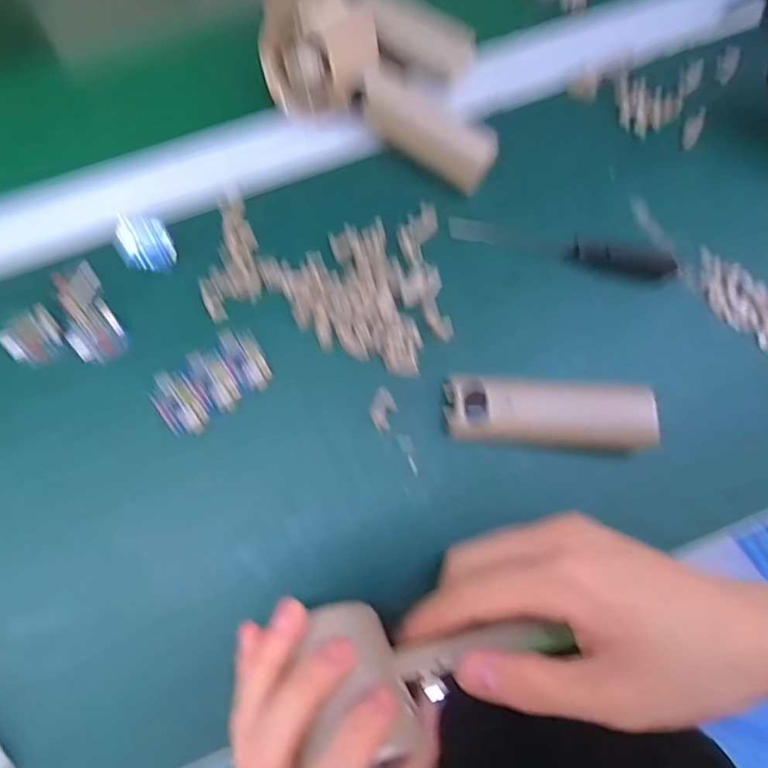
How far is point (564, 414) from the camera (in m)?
0.283
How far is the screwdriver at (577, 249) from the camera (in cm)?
33.9
